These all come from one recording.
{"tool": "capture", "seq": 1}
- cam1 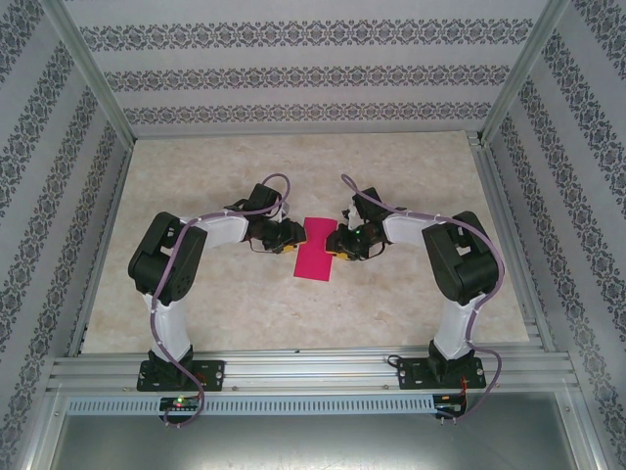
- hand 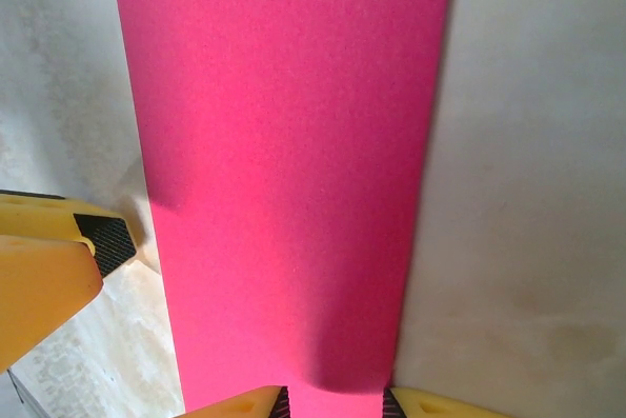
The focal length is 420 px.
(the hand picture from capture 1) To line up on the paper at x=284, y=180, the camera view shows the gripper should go up.
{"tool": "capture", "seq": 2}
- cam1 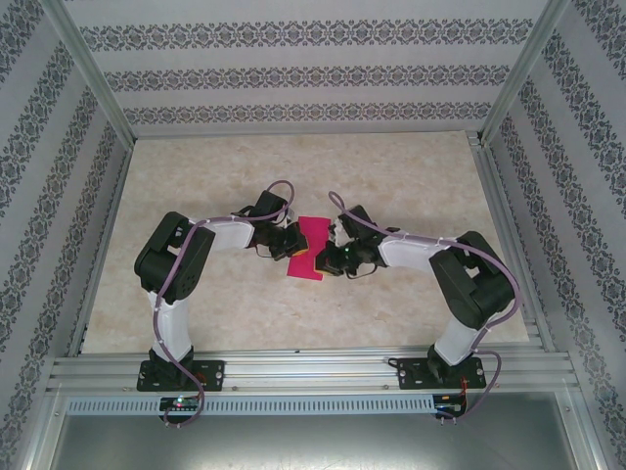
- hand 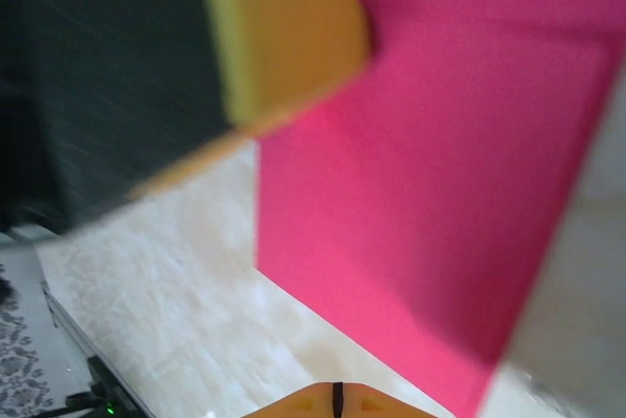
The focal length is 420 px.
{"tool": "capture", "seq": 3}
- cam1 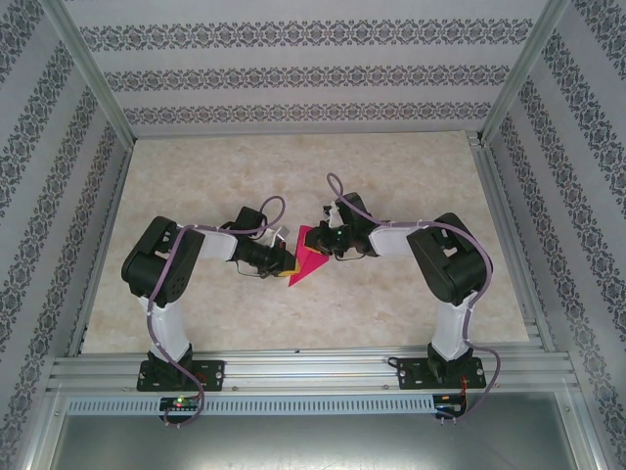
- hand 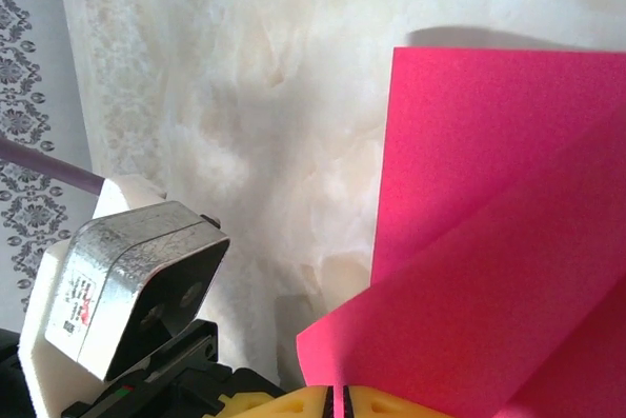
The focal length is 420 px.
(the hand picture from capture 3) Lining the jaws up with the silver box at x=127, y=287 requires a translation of 5.3 cm left and 1.9 cm up.
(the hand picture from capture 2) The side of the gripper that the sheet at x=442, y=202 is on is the right.
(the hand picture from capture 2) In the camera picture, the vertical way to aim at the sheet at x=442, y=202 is up.
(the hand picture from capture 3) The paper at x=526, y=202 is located 5.8 cm from the end effector's fingertips.
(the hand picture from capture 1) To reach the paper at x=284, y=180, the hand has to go left.
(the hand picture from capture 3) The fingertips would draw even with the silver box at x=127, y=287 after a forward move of 2.0 cm.
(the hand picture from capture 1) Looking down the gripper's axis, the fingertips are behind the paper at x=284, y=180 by 1.9 cm.
